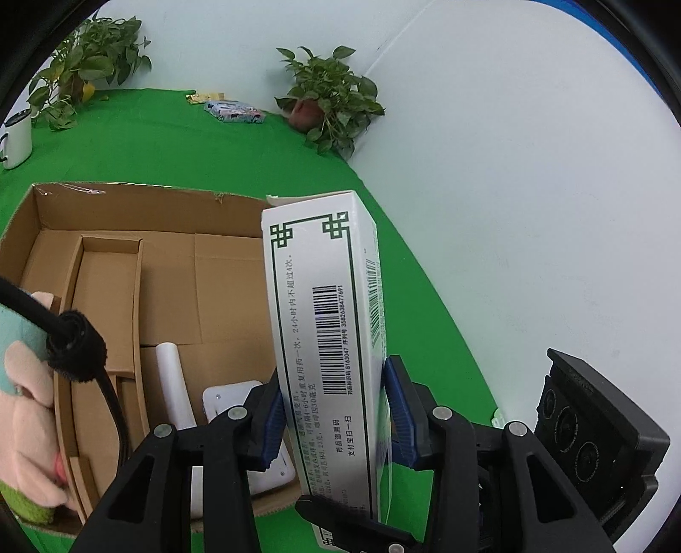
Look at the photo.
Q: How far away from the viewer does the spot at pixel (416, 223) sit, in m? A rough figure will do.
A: 0.78 m
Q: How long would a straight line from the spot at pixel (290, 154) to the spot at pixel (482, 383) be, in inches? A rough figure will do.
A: 36 in
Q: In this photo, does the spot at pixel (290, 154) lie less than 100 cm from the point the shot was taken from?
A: Yes
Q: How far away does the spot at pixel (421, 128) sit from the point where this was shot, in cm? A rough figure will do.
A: 72 cm
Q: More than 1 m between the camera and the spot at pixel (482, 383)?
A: No
